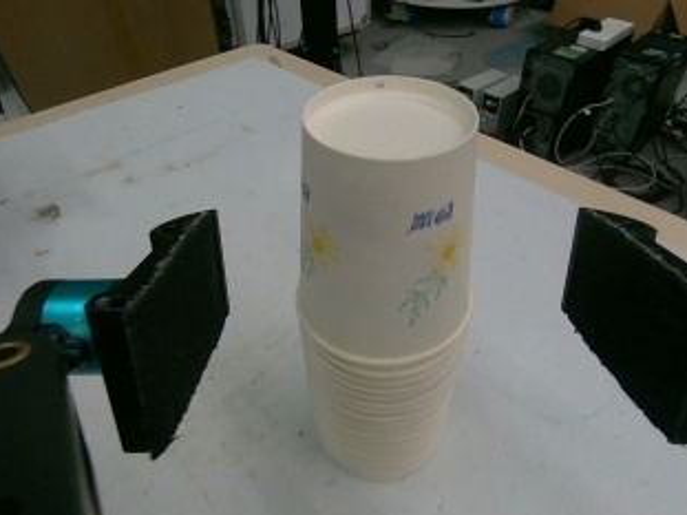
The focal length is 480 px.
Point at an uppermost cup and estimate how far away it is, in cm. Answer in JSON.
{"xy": [387, 127], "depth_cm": 14.8}
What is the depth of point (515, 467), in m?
0.251
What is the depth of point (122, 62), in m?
1.760
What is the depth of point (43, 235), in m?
0.395
